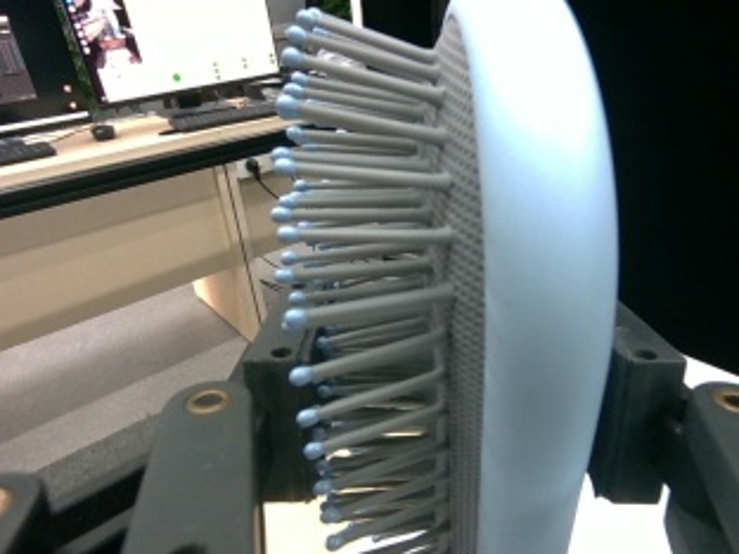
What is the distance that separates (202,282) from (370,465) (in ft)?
6.976

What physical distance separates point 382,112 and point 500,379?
0.154 feet

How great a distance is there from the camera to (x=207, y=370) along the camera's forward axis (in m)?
1.750

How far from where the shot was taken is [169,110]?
71.26 inches

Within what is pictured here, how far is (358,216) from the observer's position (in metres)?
0.084

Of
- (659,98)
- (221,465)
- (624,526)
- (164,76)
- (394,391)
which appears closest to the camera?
(221,465)

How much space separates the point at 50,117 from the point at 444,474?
6.060 ft

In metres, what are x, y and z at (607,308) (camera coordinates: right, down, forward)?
(0.029, 0.004, 0.061)

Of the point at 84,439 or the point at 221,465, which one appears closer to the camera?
the point at 221,465

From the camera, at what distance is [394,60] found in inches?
3.17

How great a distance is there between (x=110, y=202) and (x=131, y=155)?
487mm

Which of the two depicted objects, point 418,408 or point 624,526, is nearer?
point 418,408

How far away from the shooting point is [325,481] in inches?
3.20

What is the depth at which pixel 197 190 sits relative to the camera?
1.548m

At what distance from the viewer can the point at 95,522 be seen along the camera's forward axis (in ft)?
0.219

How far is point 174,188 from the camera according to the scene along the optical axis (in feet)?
4.933

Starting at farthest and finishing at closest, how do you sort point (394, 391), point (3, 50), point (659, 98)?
1. point (3, 50)
2. point (659, 98)
3. point (394, 391)

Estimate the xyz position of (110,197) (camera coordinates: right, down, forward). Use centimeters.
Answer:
(-69.3, -21.3, 140.4)

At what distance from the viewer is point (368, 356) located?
0.081 meters

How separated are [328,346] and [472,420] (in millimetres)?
28

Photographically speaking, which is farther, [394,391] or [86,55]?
[86,55]

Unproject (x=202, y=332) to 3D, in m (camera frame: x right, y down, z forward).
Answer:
(-0.628, 0.211, 1.969)
